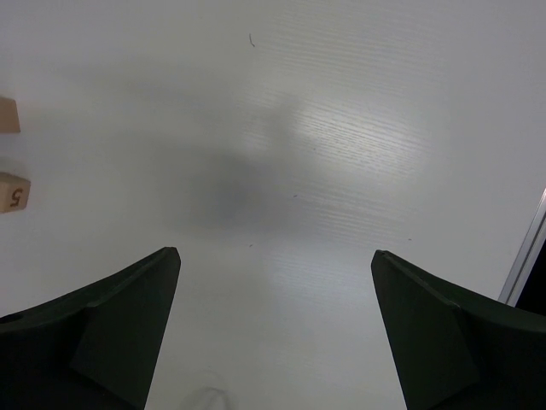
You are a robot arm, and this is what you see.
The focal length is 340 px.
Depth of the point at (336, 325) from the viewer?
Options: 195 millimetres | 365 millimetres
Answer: 365 millimetres
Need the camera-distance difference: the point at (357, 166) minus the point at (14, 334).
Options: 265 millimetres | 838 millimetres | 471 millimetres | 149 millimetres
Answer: 265 millimetres
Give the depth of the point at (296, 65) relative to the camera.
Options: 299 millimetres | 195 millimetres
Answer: 299 millimetres
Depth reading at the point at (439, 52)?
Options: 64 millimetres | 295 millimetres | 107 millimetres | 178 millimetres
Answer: 295 millimetres
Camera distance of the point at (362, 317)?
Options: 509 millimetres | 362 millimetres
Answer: 362 millimetres
